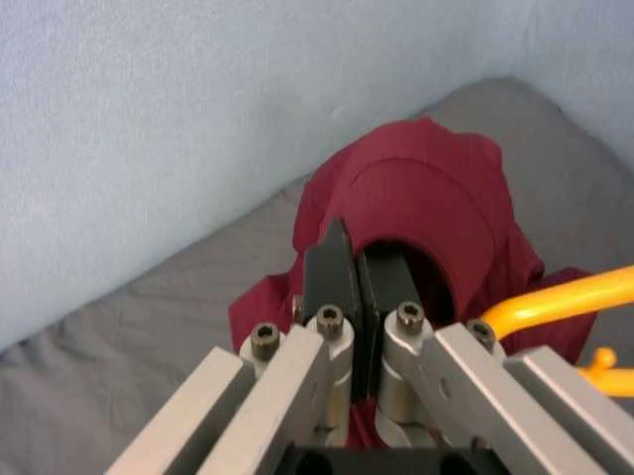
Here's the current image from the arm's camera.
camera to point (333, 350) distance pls roughly 0.089 m
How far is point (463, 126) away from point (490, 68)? roughly 0.126 m
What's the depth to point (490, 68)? roughly 0.575 m
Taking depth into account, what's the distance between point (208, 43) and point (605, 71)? roughly 0.571 m
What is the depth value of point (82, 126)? roughly 0.335 m
